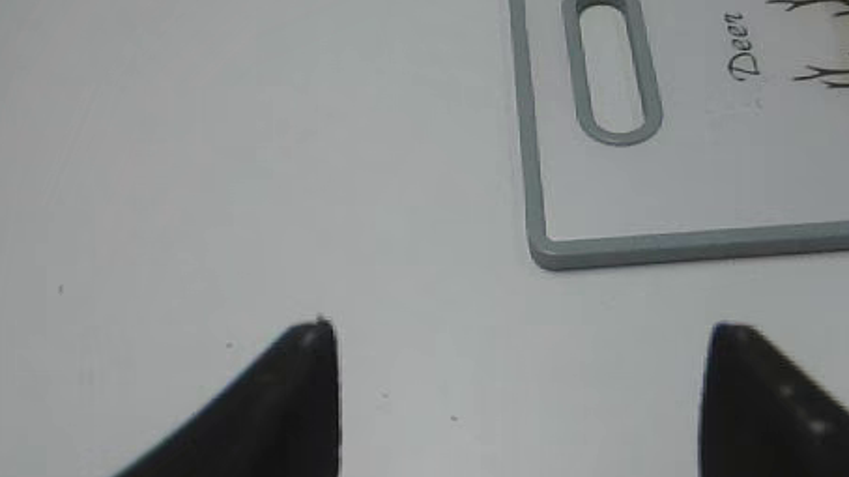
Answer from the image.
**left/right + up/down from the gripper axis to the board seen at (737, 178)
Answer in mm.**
Right 101 millimetres, down 83 millimetres

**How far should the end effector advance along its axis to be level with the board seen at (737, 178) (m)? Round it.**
0.28 metres

